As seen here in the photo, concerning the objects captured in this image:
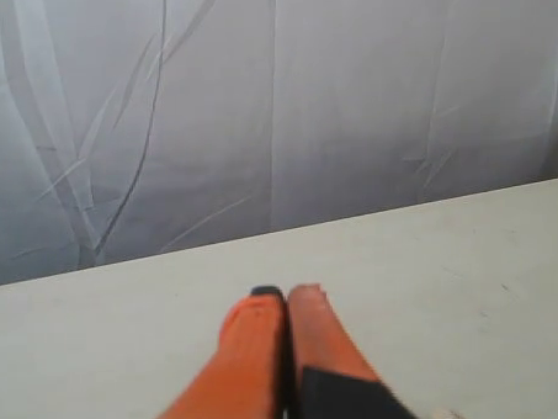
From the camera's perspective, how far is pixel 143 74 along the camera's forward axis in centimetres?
70.9

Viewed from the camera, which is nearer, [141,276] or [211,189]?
[141,276]

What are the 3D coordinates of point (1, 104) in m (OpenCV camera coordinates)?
(-0.310, -0.118, 0.679)

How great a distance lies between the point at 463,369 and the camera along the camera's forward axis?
58.3cm

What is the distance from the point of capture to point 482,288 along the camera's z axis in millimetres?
684

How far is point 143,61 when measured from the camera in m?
0.700

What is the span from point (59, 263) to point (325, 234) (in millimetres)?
359

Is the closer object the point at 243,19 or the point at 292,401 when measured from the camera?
the point at 292,401

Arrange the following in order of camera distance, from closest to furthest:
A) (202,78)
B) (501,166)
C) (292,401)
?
(292,401) → (202,78) → (501,166)

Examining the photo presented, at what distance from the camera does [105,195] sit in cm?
78.4

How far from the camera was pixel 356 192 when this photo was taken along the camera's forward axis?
92.8 cm

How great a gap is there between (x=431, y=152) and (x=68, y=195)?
0.531m

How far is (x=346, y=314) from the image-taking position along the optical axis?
0.634 metres

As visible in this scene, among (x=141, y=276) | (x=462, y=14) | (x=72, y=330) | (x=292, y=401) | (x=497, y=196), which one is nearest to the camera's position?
(x=292, y=401)

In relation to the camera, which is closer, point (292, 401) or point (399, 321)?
point (292, 401)

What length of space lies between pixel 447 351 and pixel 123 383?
30.4 centimetres

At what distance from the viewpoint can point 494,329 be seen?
0.630 m

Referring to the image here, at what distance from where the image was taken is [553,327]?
0.638 m

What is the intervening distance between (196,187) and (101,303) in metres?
0.244

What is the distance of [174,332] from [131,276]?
100 mm

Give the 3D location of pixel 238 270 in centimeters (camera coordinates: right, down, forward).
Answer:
(-4.5, 6.8, 68.5)

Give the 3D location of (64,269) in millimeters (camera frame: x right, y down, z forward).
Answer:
(-288, 80, 829)

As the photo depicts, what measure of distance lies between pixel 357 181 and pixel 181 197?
269mm
